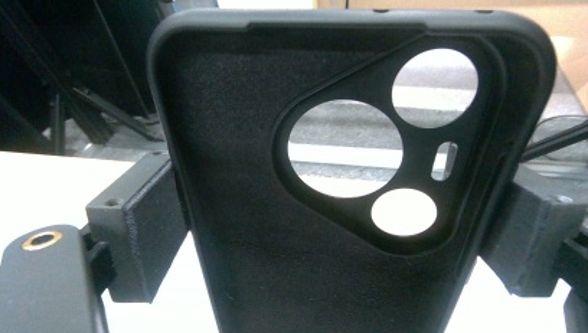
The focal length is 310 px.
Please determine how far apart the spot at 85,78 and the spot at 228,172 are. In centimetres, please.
Approximately 151.5 cm.

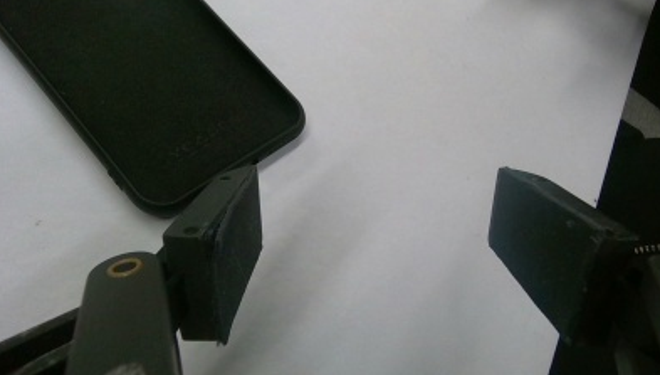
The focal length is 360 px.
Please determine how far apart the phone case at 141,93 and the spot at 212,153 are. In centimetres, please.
Approximately 4.1 cm.

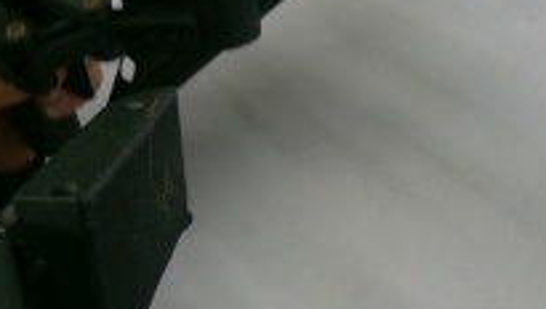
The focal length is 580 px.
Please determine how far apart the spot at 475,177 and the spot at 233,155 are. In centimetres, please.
Approximately 12.0 cm.

